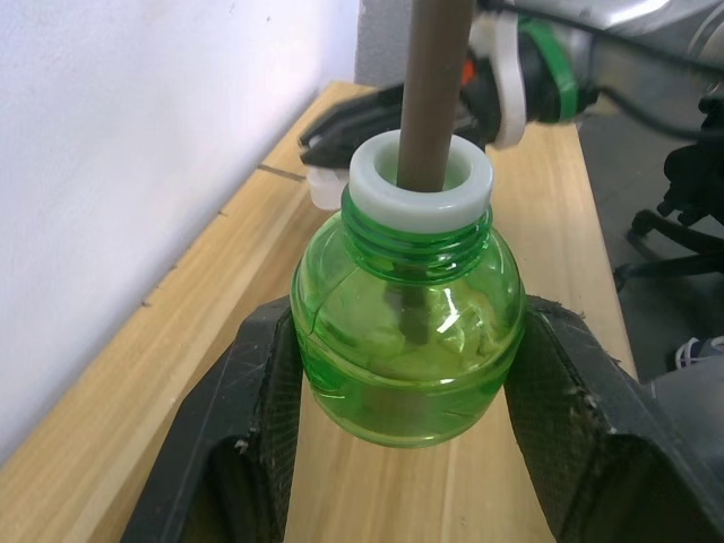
1. Is the spot at <436, 310> nearer to the point the photo was taken from than the spot at <110, 398>? Format: JSON
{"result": true}
2. Is a green bottle in the frame? Format: JSON
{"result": true}
3. Out of the spot at <498, 339> and the spot at <207, 313>, which one is the farther away? Format: JSON
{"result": "spot at <207, 313>"}
